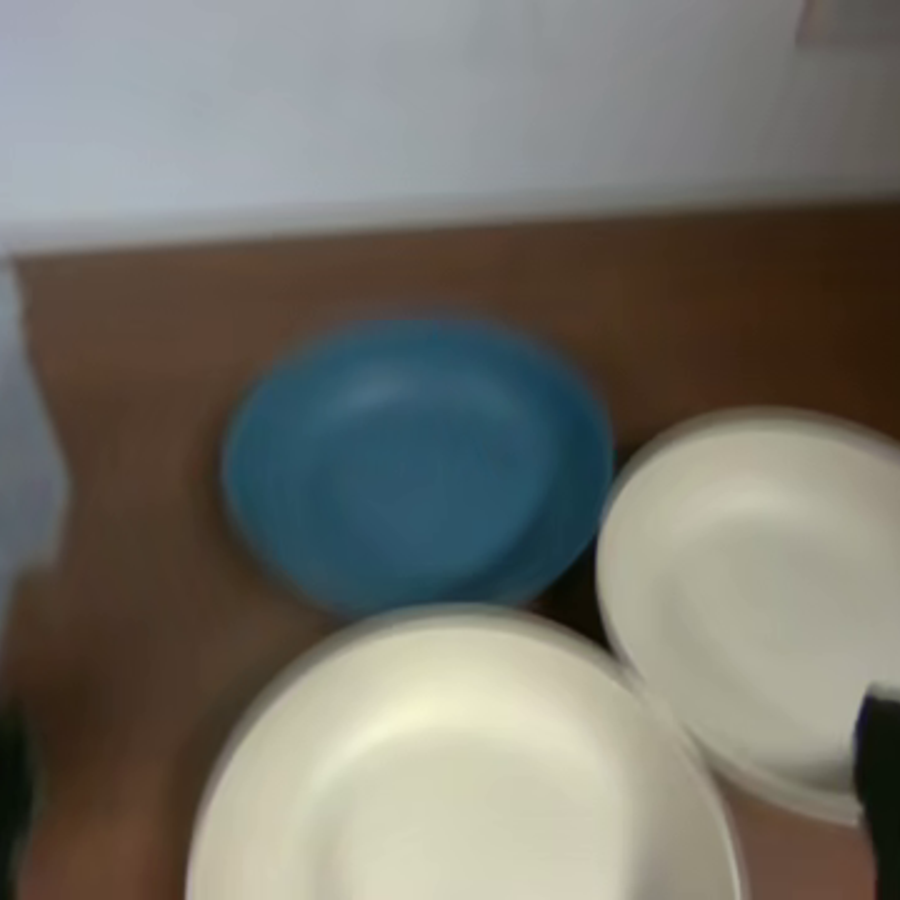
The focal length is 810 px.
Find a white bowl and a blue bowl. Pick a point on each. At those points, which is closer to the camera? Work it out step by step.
White bowl: pixel (451, 766), depth ≈ 36.3 cm
Blue bowl: pixel (418, 446), depth ≈ 48.5 cm
Depths: 36.3 < 48.5
Closer to the camera: white bowl
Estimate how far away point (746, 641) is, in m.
0.400
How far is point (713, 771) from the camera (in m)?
0.363
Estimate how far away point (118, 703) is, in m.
0.386
